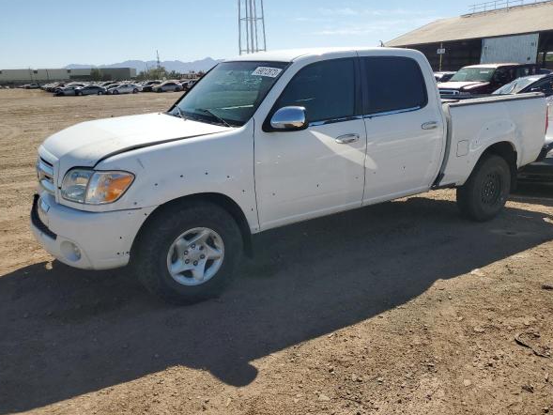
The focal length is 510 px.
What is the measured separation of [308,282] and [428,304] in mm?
1046

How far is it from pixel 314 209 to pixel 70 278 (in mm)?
2275

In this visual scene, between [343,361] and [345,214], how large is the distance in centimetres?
328

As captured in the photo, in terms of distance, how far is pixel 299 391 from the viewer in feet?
9.99

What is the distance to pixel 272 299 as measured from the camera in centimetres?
420

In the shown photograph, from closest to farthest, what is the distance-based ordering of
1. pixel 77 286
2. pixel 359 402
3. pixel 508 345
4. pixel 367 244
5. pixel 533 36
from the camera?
pixel 359 402 → pixel 508 345 → pixel 77 286 → pixel 367 244 → pixel 533 36

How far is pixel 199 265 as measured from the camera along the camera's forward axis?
4.08 m

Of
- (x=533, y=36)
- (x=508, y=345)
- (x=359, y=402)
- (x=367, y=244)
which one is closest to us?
(x=359, y=402)

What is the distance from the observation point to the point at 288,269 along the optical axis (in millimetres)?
4795

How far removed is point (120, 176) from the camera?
360cm

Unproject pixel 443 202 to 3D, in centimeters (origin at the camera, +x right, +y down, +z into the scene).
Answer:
(233, -7, 708)

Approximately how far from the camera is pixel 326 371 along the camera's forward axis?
3.22 m

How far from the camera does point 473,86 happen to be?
15.2 meters

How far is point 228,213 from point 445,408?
2.15 meters

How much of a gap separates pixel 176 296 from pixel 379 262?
2026 mm

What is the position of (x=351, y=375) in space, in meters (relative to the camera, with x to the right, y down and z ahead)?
(0.47, 1.04, 3.18)

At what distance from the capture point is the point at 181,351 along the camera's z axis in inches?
137

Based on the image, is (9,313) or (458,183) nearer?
(9,313)

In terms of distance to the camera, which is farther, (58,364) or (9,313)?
(9,313)

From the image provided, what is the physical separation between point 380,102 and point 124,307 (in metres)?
2.97

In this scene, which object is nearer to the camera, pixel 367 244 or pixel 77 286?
pixel 77 286

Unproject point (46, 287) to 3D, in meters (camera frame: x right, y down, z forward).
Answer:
(-1.99, 0.69, 4.45)

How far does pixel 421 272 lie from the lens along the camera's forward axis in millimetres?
4684
